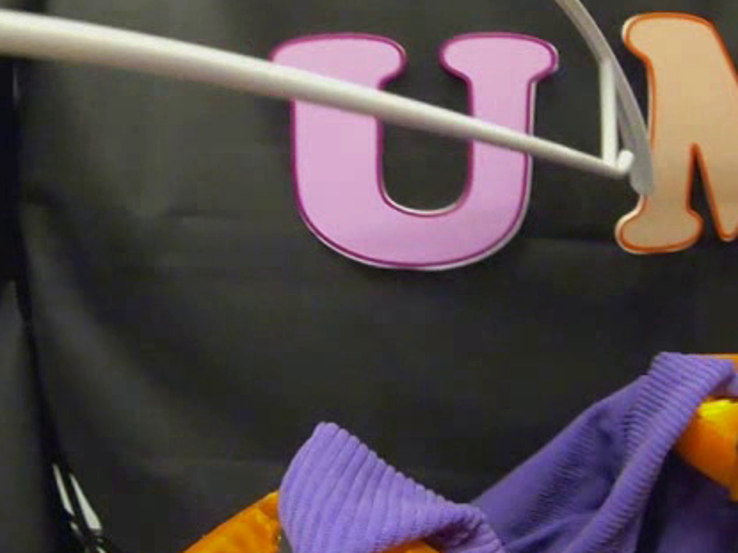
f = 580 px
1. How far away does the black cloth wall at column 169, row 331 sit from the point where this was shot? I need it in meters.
0.616 m, roughly.
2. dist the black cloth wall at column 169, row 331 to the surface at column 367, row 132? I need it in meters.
Estimated: 0.334 m.
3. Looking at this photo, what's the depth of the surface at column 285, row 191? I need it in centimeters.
Looks like 57.9 cm.
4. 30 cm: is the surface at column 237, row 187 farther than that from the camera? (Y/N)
Y.
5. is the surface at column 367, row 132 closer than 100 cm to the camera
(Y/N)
Y.
